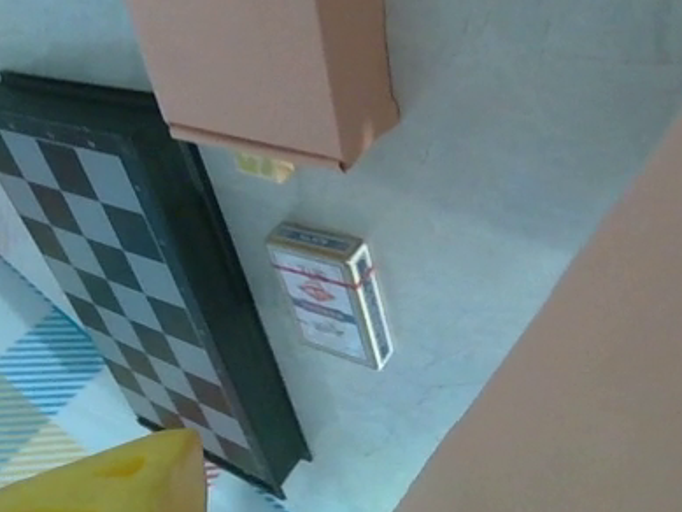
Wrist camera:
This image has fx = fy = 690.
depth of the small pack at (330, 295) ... 15in
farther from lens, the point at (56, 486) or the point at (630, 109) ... The point at (630, 109)
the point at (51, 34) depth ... 16in
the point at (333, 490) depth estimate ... 25in
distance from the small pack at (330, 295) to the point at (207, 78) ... 6in
